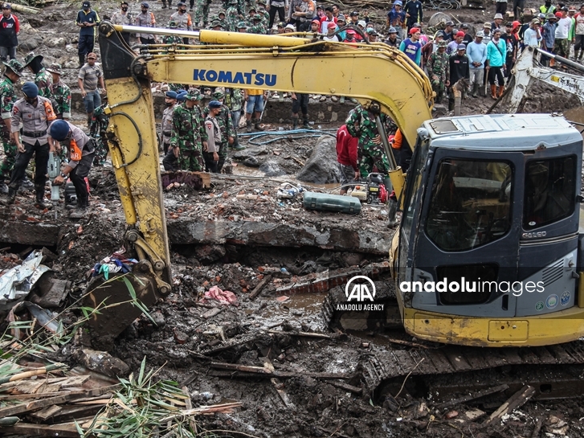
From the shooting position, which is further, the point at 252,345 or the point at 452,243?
the point at 252,345

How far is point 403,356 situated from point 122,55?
12.8 ft

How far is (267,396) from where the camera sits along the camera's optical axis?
7271mm

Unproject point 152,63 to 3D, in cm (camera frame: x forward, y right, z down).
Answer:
(699, -131, -147)

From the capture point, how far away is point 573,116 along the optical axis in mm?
19465

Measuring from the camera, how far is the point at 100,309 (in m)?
7.48

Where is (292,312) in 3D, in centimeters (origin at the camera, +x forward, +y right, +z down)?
(908, 1, 114)

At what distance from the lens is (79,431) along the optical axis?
5.84m

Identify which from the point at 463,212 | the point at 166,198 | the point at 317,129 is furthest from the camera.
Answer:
the point at 317,129

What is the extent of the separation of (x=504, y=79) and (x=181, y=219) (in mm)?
11664

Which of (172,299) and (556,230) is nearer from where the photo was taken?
(556,230)

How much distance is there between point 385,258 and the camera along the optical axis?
1019cm

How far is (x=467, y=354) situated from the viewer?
721 centimetres

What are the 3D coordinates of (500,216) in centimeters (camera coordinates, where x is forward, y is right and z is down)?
(648, 182, -2)

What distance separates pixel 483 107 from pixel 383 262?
9776 mm

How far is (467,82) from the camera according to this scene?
705 inches

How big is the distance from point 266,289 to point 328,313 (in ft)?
4.79

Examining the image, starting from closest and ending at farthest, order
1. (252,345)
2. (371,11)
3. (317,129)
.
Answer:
(252,345)
(317,129)
(371,11)

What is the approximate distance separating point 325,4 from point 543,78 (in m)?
12.7

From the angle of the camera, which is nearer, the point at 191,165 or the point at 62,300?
the point at 62,300

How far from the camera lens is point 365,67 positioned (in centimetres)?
701

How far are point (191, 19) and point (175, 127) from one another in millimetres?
10359

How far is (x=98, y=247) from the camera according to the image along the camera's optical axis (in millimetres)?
9417
